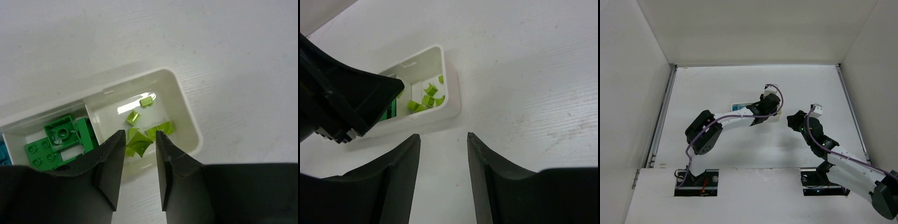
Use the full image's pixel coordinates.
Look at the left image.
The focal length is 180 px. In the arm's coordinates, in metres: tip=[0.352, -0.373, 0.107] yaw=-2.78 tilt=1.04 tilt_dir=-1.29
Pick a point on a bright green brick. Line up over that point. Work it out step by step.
Bright green brick: pixel (60, 140)
Spot straight below the gripper: (137, 136)
Gap right in the picture ≈ -0.087 m
Gap up in the picture ≈ -0.004 m
Picture right, in the arm's axes = (cos(yaw), sin(yaw)) = (cos(-2.78), sin(-2.78)) = (-0.935, -0.354)
Picture up, in the arm's axes = (-sin(yaw), cos(yaw)) = (0.354, -0.935)
Move = gap right × picture right + gap up × picture up = -0.087 × (-0.935, -0.354) + (-0.004) × (0.354, -0.935) = (0.080, 0.035) m
Target = tip + move = (0.352, -0.373) + (0.080, 0.035) = (0.432, -0.338) m
Length of the move = √(0.080² + 0.035²) = 0.087 m
Lined up to begin with (within 0.02 m)? 0.087 ≥ 0.02, so no
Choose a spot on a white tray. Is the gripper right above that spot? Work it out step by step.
White tray: pixel (188, 116)
Spot straight below the gripper: (137, 136)
Gap right in the picture ≈ 0.051 m
Gap up in the picture ≈ 0.020 m
Picture right, in the arm's axes = (cos(yaw), sin(yaw)) = (cos(-2.78), sin(-2.78)) = (-0.935, -0.354)
Picture up, in the arm's axes = (-sin(yaw), cos(yaw)) = (0.354, -0.935)
Move = gap right × picture right + gap up × picture up = 0.051 × (-0.935, -0.354) + 0.020 × (0.354, -0.935) = (-0.041, -0.037) m
Target = tip + move = (0.352, -0.373) + (-0.041, -0.037) = (0.311, -0.410) m
Length of the move = √((-0.041)² + (-0.037)²) = 0.055 m
Lined up (within 0.02 m)? 0.055 ≥ 0.02, so no
